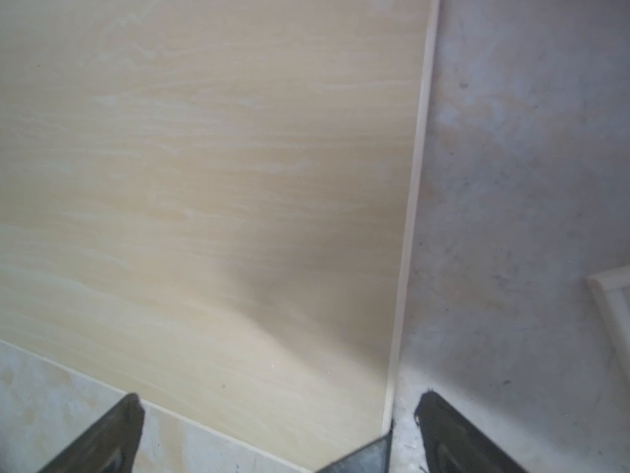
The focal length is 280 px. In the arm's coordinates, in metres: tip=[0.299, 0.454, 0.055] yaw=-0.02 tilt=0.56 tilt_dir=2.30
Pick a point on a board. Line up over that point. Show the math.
Board: at (159, 142)
Spot straight below the gripper: (316, 350)
Offset right in the picture ≈ -0.088 m
Offset up in the picture ≈ 0.095 m
Picture right, in the arm's axes = (cos(yaw), sin(yaw)) = (cos(-0.02), sin(-0.02)) = (1.000, -0.020)
Picture up, in the arm's axes = (-sin(yaw), cos(yaw)) = (0.020, 1.000)
Move = offset right × picture right + offset up × picture up = -0.088 × (1.000, -0.020) + 0.095 × (0.020, 1.000) = (-0.086, 0.097) m
Target = tip + move = (0.299, 0.454) + (-0.086, 0.097) = (0.213, 0.551) m
Distance to move = √((-0.086)² + 0.097²) = 0.130 m
Lined up already (within 0.02 m)? 0.130 ≥ 0.02, so no
